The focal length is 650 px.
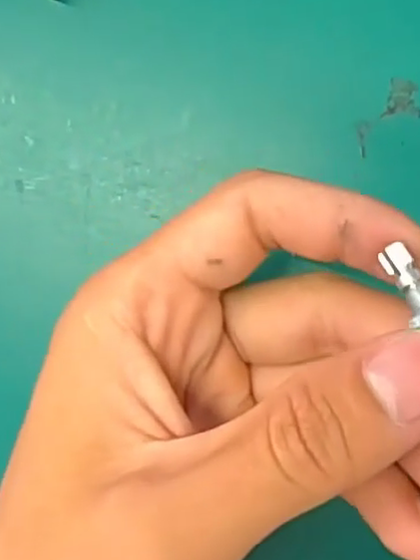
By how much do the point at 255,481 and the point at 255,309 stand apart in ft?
0.153

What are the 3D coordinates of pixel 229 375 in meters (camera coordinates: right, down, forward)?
(0.005, 0.023, 0.161)

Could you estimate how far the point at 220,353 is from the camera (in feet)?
0.524

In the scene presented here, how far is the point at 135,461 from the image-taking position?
0.440ft

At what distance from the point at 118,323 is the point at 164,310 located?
0.034 ft

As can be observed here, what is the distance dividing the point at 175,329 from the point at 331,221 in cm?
4.3

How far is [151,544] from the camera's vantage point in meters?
0.122

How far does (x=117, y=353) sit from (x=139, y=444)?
0.020m

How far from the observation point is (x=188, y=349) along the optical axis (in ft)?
0.500

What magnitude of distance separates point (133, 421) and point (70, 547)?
2.6cm

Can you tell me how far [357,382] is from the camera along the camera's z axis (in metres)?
0.123

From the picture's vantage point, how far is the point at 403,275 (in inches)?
5.22

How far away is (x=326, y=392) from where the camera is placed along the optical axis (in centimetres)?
12.4

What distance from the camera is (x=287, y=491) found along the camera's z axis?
0.121m

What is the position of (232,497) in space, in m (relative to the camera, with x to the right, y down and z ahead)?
(0.004, 0.040, 0.121)

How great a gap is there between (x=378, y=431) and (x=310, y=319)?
1.46 inches

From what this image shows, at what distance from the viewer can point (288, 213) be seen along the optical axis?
14.4 centimetres

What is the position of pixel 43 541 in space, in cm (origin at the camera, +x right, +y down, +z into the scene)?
(-3.3, 5.1, 13.3)
